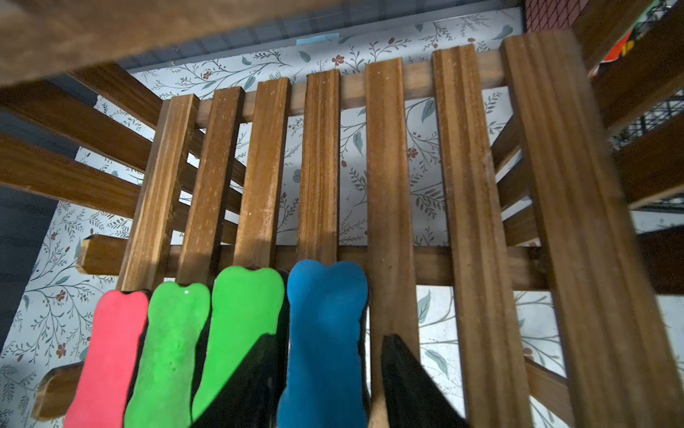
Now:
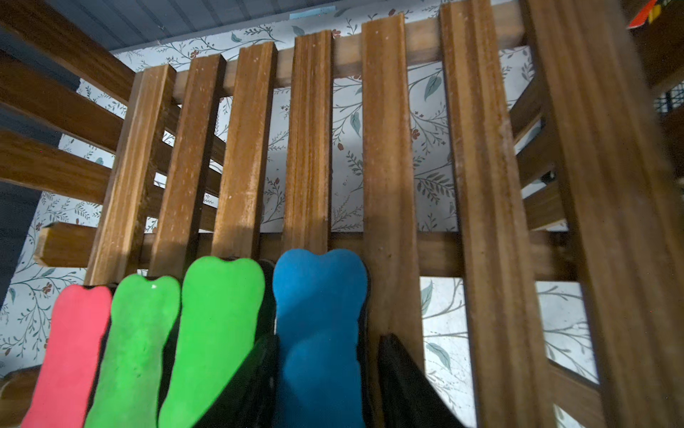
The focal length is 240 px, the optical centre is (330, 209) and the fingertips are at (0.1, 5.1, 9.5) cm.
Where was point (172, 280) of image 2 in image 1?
[202, 286]
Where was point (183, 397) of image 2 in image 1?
[213, 388]
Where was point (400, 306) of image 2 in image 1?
[399, 311]
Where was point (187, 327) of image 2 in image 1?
[217, 327]
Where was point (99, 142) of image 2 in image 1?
[132, 163]
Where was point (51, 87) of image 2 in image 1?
[88, 113]
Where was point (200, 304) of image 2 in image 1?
[228, 307]
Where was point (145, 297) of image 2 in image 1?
[178, 301]
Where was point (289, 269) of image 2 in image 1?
[301, 277]
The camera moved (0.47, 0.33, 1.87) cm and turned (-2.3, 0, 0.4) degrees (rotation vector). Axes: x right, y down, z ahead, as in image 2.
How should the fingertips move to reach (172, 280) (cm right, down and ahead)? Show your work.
In image 1: (202, 286)
Lens distortion: small
Corrected for the turn = (202, 286) rotated by (2.3, 0, -0.4) degrees = (204, 276)
Shift in x = 204 - 172 = 32 px
Pixels from centre = 204 - 330 = -126 px
Depth = (focal length · move right - pixels from centre · move ahead) / shift = (240 · 0.47 - (-126) · 1.87) / 32 = (112.8 - (-235.62)) / 32 = 348.42 / 32 = 10.9 cm
Right of the camera ≈ -7.2 cm
Down from the camera ≈ 3.0 cm
From the fingertips = (right, down, depth) - fingertips = (-7.2, 3.0, 10.9) - (0.1, 5.1, 9.5) = (-7.3, -2.1, 1.4) cm
Is that point where the fingertips would close? no
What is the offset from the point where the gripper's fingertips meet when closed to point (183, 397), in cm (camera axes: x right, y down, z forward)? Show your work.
In image 1: (213, 388)
Lens distortion: small
Corrected for the turn = (213, 388) rotated by (2.3, 0, -0.4) degrees = (218, 374)
Shift in x = 218 - 183 = 35 px
Pixels from centre = 218 - 330 = -112 px
Depth = (focal length · move right - pixels from centre · move ahead) / shift = (240 · 0.47 - (-112) · 1.87) / 35 = (112.8 - (-209.44)) / 35 = 322.24 / 35 = 9.2 cm
Right of the camera ≈ -5.7 cm
Down from the camera ≈ 6.7 cm
From the fingertips = (right, down, depth) - fingertips = (-5.7, 6.7, 9.2) - (0.1, 5.1, 9.5) = (-5.8, 1.6, -0.3) cm
Is that point where the fingertips would close? no
